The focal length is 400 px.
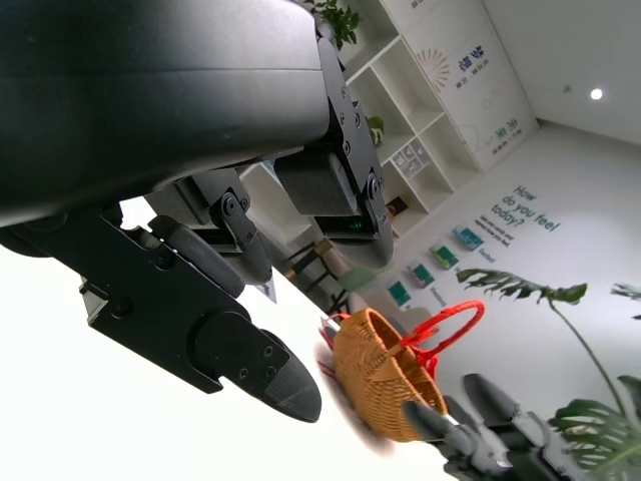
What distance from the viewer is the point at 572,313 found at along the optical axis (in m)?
2.610

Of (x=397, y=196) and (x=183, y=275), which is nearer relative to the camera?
(x=183, y=275)

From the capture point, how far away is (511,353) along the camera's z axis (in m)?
2.704

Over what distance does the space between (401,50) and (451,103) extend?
26.38 inches

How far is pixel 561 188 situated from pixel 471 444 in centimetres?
354.4

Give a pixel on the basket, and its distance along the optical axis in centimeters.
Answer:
(377, 376), 49.1 centimeters

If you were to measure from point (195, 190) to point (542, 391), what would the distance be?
9.359ft

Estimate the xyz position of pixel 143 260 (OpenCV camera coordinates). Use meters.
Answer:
(-0.036, 0.004, 0.078)

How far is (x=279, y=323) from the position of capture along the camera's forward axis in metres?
0.536

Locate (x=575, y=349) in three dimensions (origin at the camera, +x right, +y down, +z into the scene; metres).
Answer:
(1.561, 0.680, 2.461)

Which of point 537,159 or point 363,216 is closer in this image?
point 363,216

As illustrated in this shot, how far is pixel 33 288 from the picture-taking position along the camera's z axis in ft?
0.819

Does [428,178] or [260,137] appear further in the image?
[428,178]

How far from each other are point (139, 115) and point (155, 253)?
31 mm

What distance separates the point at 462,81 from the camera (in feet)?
11.847

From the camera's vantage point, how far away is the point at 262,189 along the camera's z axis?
13.003 ft

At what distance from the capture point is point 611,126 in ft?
10.333

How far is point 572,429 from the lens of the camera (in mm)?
1439
